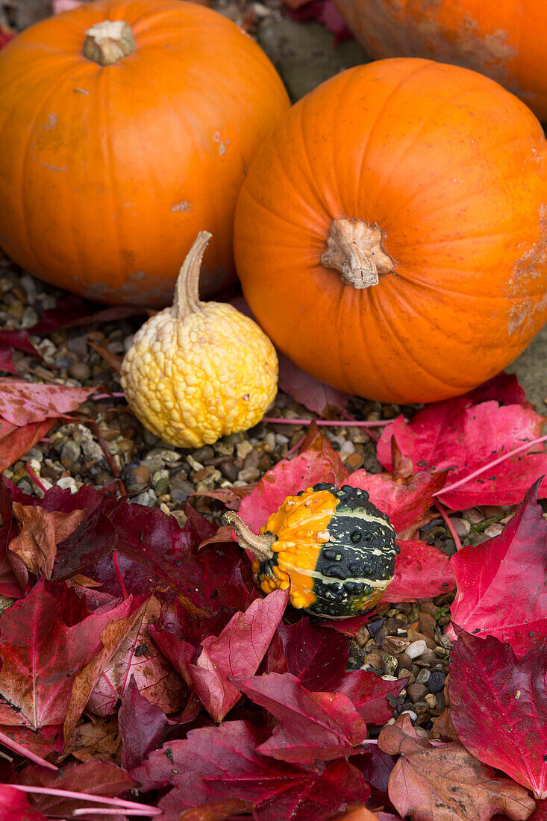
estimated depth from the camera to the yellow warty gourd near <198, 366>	68.0cm.
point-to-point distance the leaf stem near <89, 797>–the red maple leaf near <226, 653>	9.7cm.
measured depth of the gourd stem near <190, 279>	70.4cm.
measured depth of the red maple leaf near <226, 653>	56.2cm.
